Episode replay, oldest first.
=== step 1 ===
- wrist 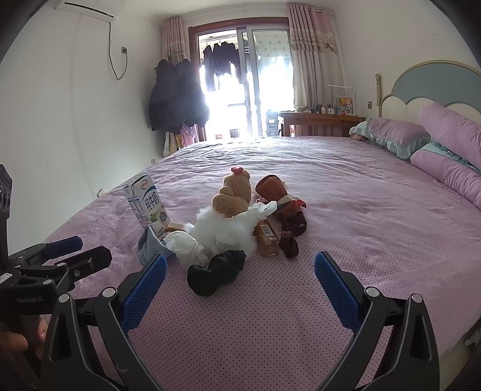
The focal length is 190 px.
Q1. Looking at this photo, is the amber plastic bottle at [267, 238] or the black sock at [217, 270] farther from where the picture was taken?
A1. The amber plastic bottle

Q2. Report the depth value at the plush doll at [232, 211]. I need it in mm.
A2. 294 mm

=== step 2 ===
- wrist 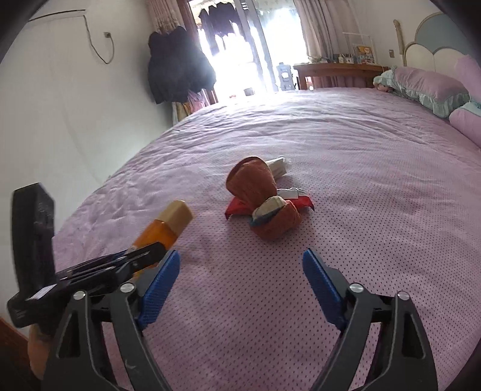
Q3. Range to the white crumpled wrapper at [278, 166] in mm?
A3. 272 mm

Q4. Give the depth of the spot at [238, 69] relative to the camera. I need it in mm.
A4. 2146 mm

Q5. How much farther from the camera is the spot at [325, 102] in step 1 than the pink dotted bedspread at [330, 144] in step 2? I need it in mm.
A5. 1757 mm

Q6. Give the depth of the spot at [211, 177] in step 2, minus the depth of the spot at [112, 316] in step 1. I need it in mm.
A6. 292 mm

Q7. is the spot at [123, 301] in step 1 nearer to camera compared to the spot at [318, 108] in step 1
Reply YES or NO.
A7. YES

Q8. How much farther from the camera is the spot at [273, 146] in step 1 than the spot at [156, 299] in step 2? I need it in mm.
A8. 1020 mm

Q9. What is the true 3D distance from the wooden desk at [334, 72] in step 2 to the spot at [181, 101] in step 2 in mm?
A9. 1771 mm

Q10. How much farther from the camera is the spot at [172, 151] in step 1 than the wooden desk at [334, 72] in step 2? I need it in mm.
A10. 867 mm

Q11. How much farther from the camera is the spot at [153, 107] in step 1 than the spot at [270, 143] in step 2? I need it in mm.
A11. 1433 mm

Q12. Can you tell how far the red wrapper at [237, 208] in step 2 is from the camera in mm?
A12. 231 mm

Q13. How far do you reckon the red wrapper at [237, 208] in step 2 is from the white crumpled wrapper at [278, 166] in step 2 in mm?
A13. 96 mm

